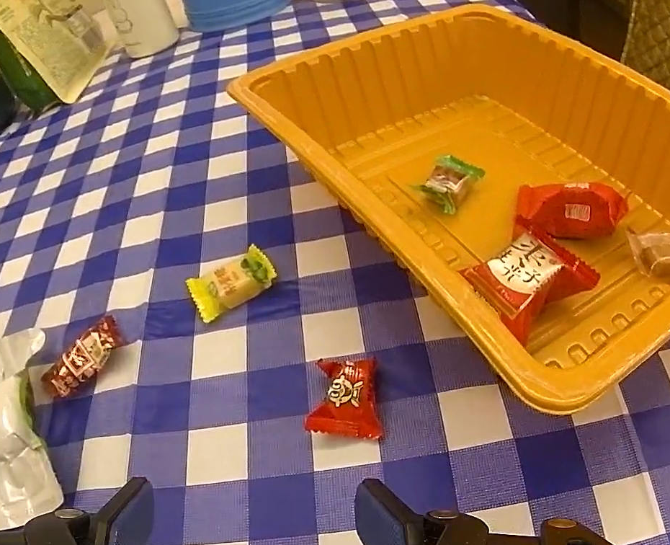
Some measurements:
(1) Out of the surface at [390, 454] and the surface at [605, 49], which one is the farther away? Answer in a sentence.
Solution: Ranking the surface at [390, 454] and the surface at [605, 49] by depth, the farther comes out as the surface at [605, 49].
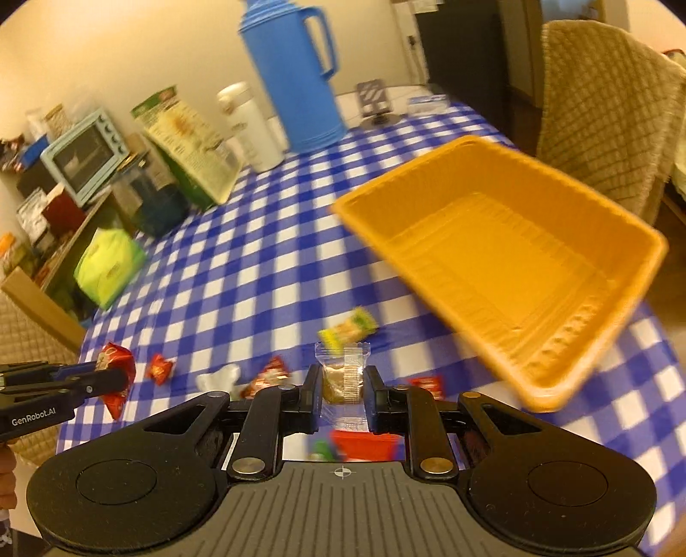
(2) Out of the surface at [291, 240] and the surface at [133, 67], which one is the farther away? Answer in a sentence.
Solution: Ranking the surface at [291, 240] and the surface at [133, 67] by depth, the farther comes out as the surface at [133, 67].
